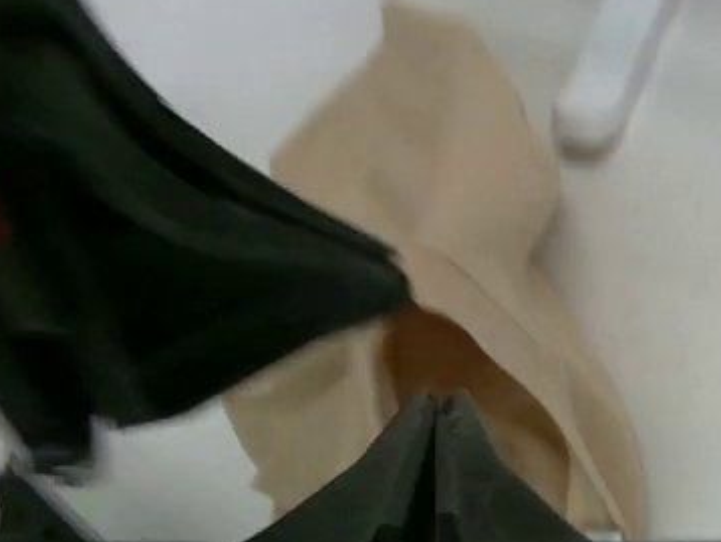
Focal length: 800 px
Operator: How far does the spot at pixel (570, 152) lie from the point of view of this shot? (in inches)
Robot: 16.8 inches
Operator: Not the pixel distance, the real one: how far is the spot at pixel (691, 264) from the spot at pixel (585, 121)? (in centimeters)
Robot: 10.1 centimeters
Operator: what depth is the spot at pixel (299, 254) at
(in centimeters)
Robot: 20.8 centimeters
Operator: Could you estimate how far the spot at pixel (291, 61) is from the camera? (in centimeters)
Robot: 60.1 centimeters
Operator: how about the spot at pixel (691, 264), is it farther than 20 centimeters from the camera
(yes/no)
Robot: yes
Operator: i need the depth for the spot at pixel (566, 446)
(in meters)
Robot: 0.358 meters
